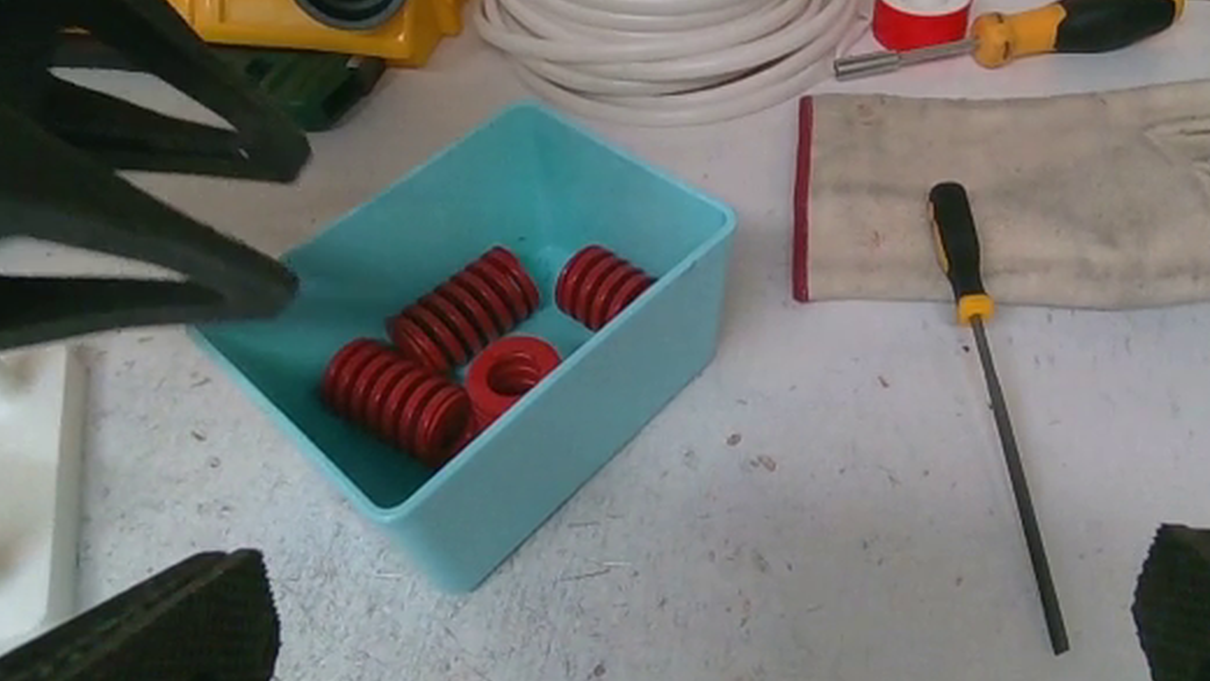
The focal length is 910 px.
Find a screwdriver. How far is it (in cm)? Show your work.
Pixel: (1108, 15)
Endpoints: (837, 61), (1183, 4)
Span in pixels = √((1183 - 837)² + (61 - 4)²) = 351 px
Actual span ≈ 17.7 cm
Distance = focal length × actual span / span in pixels = 910 × 17.7 / 351 = 45.9 cm
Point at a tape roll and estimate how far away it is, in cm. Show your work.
Pixel: (923, 3)
Endpoints: (874, 8), (969, 8)
Span in pixels = 969 - 874 = 95 px
Actual span ≈ 4.8 cm
Distance = focal length × actual span / span in pixels = 910 × 4.8 / 95 = 46.0 cm
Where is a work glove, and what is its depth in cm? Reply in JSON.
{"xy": [1180, 194], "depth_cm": 35.8}
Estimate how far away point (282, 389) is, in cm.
30.9
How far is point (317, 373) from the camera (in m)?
0.319
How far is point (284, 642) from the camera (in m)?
0.276
